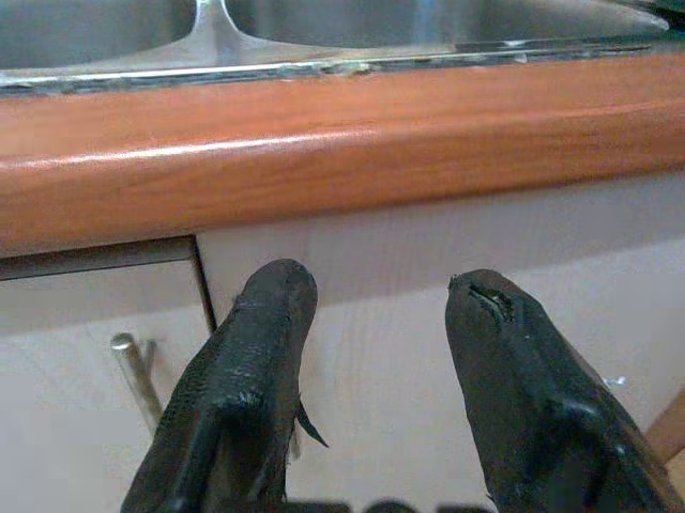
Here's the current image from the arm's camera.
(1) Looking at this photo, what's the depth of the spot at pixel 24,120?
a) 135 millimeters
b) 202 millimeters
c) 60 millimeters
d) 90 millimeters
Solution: a)
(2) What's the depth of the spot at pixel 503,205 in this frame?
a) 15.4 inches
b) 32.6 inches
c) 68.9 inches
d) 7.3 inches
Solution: d)
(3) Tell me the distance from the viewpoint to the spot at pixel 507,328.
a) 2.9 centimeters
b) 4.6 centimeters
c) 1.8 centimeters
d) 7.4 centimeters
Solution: d)
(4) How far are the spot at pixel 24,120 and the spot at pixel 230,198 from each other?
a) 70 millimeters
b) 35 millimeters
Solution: a)
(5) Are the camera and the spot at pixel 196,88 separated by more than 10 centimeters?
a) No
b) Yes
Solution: b)
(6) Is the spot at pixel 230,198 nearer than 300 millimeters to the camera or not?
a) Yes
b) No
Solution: a)
